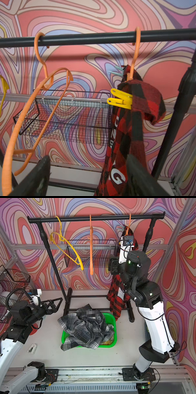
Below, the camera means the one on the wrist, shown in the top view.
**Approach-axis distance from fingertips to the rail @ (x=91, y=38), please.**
0.186 meters.

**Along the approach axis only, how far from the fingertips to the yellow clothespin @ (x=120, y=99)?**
0.092 meters.

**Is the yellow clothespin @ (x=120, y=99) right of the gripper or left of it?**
Right.

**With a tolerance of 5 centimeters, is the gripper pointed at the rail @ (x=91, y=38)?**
No.

